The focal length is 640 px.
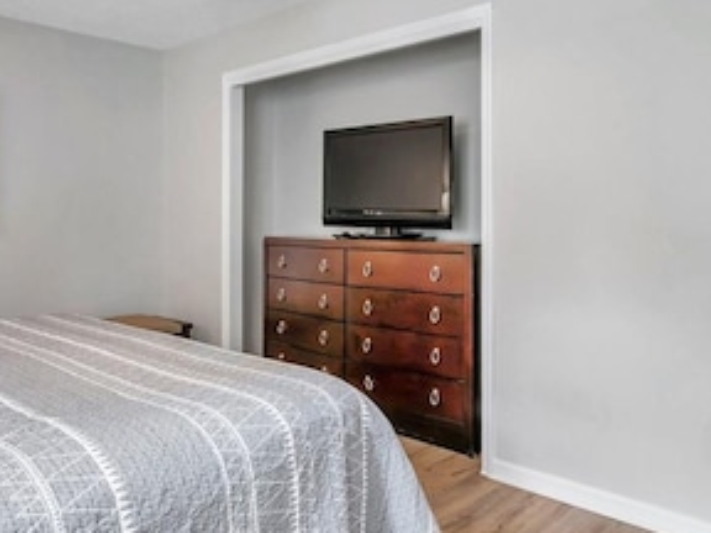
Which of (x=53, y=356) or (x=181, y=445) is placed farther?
(x=53, y=356)

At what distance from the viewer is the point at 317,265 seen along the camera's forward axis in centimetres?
396

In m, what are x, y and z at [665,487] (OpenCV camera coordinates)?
(1.13, 0.81, 2.71)

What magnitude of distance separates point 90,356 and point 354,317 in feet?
6.29

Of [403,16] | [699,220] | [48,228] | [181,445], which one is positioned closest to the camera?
[181,445]

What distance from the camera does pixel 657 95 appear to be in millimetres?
2586

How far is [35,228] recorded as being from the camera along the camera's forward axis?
3845mm

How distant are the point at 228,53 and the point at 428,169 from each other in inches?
63.6

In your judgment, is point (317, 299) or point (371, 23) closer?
point (371, 23)

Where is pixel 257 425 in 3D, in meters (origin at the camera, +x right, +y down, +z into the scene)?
(-0.25, 0.39, 1.61)

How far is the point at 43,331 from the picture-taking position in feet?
8.25

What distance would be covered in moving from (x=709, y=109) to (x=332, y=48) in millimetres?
1872

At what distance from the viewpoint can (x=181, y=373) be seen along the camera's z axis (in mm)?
1910

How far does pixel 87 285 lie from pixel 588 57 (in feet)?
10.8

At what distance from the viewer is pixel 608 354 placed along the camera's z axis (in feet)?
9.13

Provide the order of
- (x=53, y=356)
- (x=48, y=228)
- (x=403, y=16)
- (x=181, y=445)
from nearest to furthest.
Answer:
(x=181, y=445)
(x=53, y=356)
(x=403, y=16)
(x=48, y=228)

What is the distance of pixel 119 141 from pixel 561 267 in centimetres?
303

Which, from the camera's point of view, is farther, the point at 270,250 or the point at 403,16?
the point at 270,250

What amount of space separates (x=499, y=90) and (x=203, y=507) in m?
2.27

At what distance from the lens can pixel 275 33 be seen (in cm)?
383

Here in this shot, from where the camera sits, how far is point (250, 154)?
15.4ft

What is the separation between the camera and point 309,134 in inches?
178

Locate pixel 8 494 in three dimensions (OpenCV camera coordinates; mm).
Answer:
(-647, 421, 1140)
